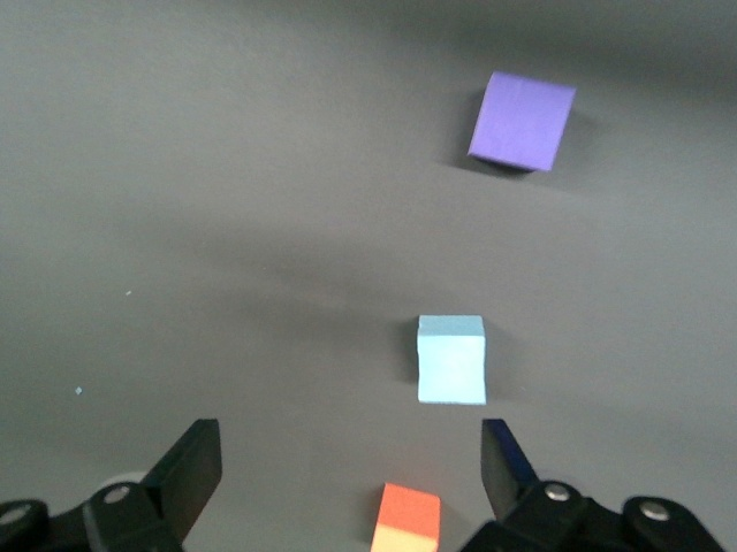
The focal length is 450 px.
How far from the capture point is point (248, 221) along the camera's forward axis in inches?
17.78

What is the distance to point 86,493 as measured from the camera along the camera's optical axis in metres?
0.569

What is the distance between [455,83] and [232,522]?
0.551m

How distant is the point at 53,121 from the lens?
0.465 meters

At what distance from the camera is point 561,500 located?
3.96 inches

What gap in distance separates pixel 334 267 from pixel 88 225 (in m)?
0.281

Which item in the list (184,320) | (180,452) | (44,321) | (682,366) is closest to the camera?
(180,452)

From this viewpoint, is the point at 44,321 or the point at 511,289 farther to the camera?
the point at 44,321

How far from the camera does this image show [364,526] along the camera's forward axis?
507mm

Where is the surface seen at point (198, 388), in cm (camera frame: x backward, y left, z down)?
(-50.5, 19.7, 12.6)

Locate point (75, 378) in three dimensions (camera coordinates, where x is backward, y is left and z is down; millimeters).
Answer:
(-533, 357, 122)

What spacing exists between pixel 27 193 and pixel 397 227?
16.32 inches

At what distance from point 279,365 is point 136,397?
0.190 meters

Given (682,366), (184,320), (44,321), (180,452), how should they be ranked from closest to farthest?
(180,452) < (682,366) < (184,320) < (44,321)

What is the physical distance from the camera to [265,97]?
0.422 m

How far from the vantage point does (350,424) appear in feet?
1.579

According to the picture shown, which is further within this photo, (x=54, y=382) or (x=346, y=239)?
(x=54, y=382)

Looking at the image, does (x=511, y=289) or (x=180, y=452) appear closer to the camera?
(x=180, y=452)

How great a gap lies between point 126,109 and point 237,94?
12.3cm

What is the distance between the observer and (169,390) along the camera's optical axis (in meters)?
0.512

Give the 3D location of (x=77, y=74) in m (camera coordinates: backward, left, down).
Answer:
(-0.449, 0.299, -0.207)

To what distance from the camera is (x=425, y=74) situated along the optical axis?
0.393 m

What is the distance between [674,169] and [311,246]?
1.086ft
